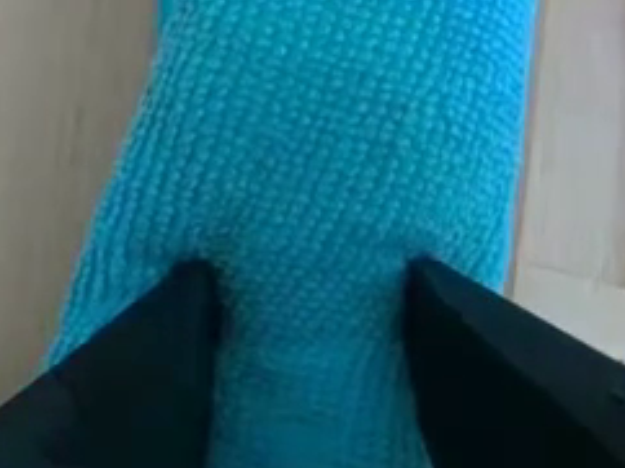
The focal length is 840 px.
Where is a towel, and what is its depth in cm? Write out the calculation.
Pixel: (326, 138)
Endpoints: (142, 96), (518, 165)
Size in pixels = √((518 − 142)² + (165 − 96)²) = 382 px
Real size ≈ 4.9 cm
Distance from the camera = focal length × real size / size in pixels = 840 × 4.9 / 382 = 10.8 cm
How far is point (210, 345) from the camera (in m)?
0.095
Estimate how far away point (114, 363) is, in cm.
7.6
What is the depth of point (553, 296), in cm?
11.9
